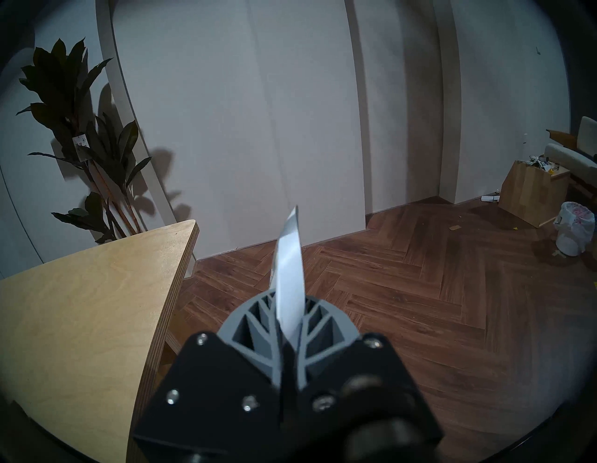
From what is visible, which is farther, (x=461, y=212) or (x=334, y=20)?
(x=461, y=212)

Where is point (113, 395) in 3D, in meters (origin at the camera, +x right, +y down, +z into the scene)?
(-0.131, 0.121, 0.131)

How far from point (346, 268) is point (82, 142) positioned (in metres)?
1.529

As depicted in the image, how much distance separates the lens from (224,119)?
131.6 cm

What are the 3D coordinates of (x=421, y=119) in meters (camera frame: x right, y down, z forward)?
(0.941, -0.809, 1.538)

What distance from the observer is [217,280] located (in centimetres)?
144.7

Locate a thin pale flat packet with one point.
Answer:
(290,274)

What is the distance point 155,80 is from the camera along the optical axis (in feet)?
3.749

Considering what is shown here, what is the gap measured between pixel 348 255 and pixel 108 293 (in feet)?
4.255

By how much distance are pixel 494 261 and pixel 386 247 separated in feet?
1.992

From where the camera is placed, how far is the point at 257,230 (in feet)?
5.540

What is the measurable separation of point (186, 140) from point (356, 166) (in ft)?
3.482

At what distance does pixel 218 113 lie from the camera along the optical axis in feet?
4.247

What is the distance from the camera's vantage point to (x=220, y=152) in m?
1.400

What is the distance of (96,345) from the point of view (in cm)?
17.6

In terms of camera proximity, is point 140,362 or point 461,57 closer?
point 140,362

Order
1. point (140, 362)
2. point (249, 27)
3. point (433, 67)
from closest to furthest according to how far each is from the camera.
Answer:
point (140, 362) < point (249, 27) < point (433, 67)

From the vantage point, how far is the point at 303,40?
105.0 centimetres
